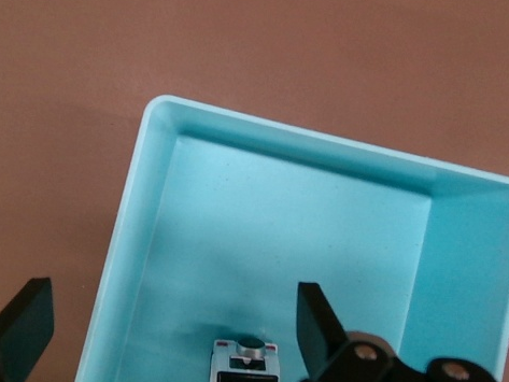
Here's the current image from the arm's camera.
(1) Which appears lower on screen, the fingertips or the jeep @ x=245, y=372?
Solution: the jeep @ x=245, y=372
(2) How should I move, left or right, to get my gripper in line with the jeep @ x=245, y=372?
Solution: right
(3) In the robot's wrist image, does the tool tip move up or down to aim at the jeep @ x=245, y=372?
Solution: down
